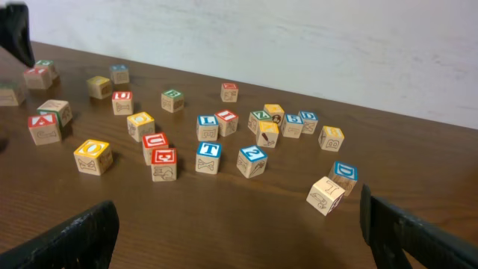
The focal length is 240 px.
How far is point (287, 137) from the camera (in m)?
0.430
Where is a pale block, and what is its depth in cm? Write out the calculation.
Pixel: (208, 154)
Opposite edges: (205, 173), (210, 142)
Size in the image = √((210 − 205)² + (173 − 142)²) = 31 px
Physical size ≈ 4.1 cm
Distance from the camera = focal length × physical size / size in the image = 240 × 4.1 / 31 = 31.7 cm
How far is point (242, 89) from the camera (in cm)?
57.0
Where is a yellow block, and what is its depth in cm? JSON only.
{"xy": [90, 149], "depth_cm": 29.0}
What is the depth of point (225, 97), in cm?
50.2
